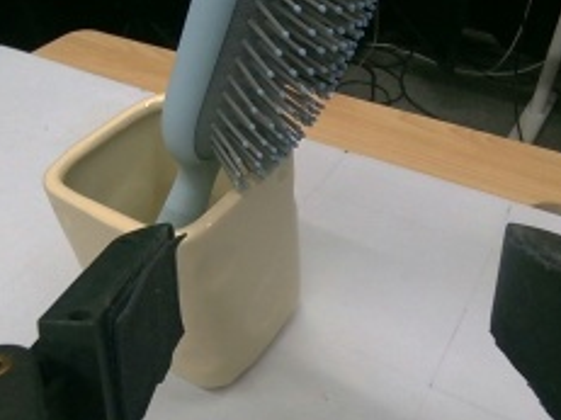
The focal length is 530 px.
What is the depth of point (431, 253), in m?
0.31
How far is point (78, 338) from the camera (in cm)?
6.8
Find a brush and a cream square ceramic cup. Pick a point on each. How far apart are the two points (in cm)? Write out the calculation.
Brush: pixel (280, 8), depth ≈ 15.4 cm
Cream square ceramic cup: pixel (112, 176), depth ≈ 23.7 cm
Difference across the image ≈ 8.6 cm
Depth difference = 23.7 - 15.4 = 8.3 cm
Total distance = √(difference across the image² + depth difference²) = √(8.6² + 8.3²) = 12.0 cm
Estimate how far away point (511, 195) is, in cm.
37.6
